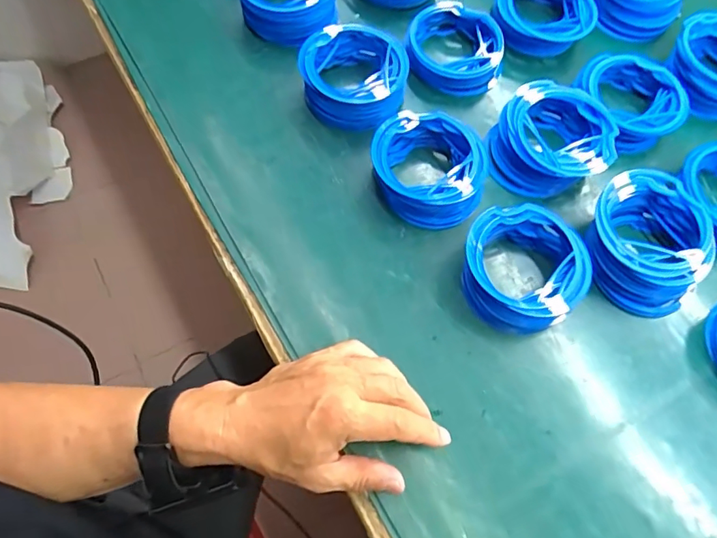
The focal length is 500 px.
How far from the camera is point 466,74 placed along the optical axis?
505 millimetres

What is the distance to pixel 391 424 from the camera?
327mm

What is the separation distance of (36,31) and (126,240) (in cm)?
56.5

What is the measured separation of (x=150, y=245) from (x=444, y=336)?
1.17m

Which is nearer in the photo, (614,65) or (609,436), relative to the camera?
(609,436)

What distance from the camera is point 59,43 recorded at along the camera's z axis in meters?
1.32

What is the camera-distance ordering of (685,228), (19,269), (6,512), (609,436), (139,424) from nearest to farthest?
(6,512)
(139,424)
(609,436)
(685,228)
(19,269)

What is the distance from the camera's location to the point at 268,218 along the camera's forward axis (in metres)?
0.45

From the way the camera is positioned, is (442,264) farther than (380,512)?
Yes

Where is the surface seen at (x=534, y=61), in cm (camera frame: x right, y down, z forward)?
(19.4, -22.7, 55.6)

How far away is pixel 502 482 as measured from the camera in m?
0.36

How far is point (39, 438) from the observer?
331mm

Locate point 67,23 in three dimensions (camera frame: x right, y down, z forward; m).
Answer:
(-0.720, -0.607, 1.262)

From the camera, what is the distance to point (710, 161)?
0.48 meters

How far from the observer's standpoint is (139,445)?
0.33 metres

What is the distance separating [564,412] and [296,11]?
0.45m

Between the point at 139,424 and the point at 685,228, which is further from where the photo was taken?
the point at 685,228

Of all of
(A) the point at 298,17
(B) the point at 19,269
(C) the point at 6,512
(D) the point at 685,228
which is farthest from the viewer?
(B) the point at 19,269

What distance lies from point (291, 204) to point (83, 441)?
24.6 cm

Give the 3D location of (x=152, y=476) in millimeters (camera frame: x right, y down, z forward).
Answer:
(-144, 145, 343)

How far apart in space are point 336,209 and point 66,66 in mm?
1281

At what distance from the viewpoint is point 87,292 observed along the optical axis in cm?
129.6

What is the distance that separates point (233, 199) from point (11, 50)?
132.5 cm
